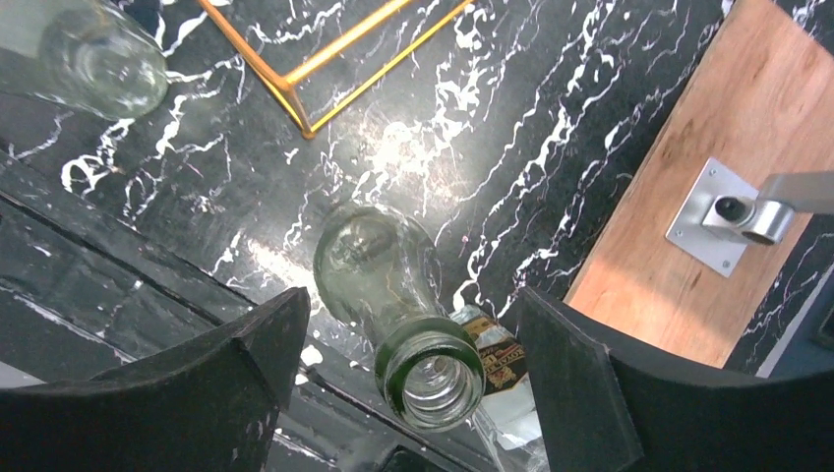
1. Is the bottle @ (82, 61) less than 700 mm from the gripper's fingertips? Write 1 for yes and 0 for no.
1
